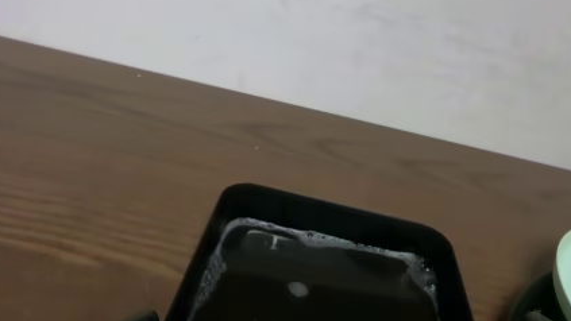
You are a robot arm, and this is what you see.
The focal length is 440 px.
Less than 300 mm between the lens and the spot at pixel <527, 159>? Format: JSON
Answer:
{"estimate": false}
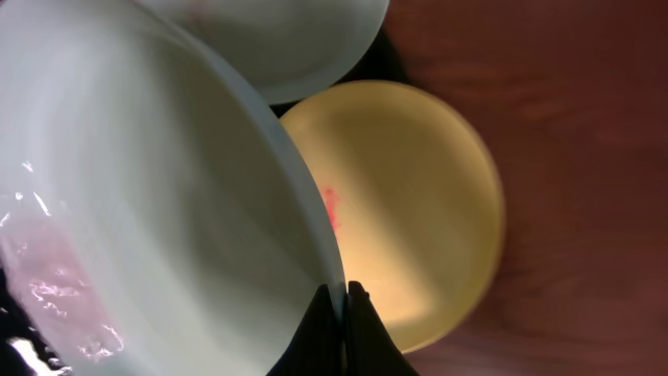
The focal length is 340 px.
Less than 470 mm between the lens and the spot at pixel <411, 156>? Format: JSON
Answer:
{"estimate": true}
